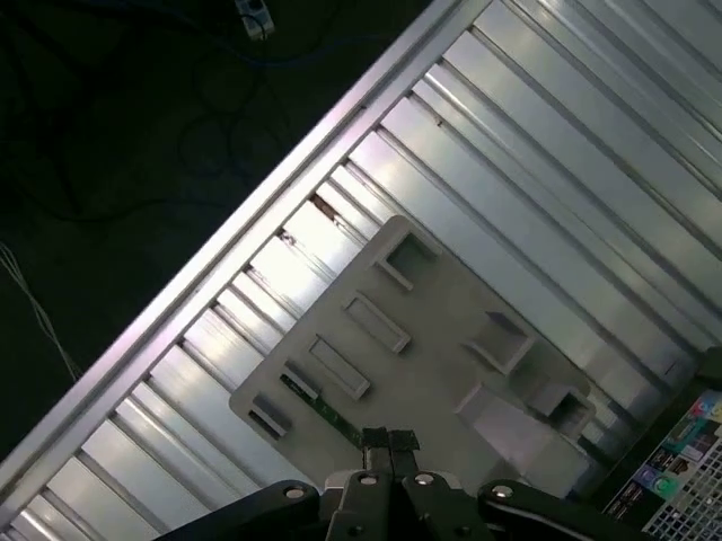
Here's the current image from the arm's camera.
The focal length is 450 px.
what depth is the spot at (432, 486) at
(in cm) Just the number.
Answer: 11.7
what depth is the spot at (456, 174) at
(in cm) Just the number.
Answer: 37.3
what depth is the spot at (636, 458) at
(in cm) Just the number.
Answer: 34.8
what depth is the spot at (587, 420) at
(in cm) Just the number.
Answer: 32.2
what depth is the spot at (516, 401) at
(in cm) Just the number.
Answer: 36.0
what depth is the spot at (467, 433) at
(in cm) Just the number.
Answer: 35.8
